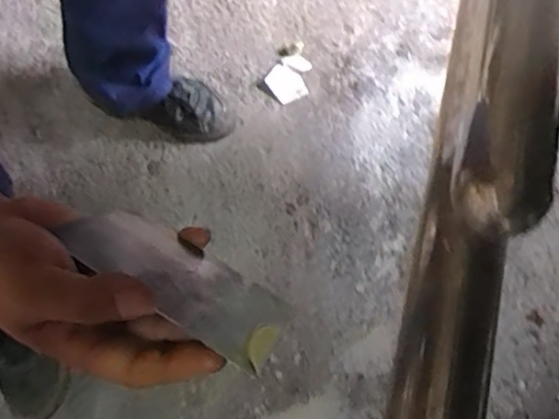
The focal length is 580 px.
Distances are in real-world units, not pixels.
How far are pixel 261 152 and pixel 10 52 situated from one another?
50.5cm

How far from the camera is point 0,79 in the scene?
3.413 ft

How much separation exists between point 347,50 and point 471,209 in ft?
2.29

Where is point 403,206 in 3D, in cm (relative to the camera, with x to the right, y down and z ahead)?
(20.7, -0.5, 97.8)

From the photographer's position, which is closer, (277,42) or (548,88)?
(548,88)

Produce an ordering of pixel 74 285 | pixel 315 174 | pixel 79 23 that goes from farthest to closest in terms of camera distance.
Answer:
1. pixel 315 174
2. pixel 79 23
3. pixel 74 285

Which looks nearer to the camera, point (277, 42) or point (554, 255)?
point (554, 255)

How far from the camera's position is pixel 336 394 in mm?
877

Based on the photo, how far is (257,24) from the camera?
1083 millimetres

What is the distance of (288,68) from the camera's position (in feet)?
3.46

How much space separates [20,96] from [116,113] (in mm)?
175

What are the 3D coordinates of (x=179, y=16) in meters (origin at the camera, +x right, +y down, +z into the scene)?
(-0.188, -0.365, 1.090)

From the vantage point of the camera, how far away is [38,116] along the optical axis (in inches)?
39.72

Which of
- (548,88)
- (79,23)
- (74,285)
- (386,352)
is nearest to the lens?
(74,285)

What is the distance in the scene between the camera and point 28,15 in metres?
1.09

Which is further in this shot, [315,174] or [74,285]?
[315,174]

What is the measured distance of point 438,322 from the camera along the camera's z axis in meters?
0.47

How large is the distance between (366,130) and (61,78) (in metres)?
0.56

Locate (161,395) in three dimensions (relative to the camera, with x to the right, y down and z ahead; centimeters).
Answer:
(-17.6, 27.8, 86.3)

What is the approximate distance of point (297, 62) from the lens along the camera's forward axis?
105.6 centimetres

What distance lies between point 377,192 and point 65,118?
558 millimetres

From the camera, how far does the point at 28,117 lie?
1.01m

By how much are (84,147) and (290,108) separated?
36.5 cm
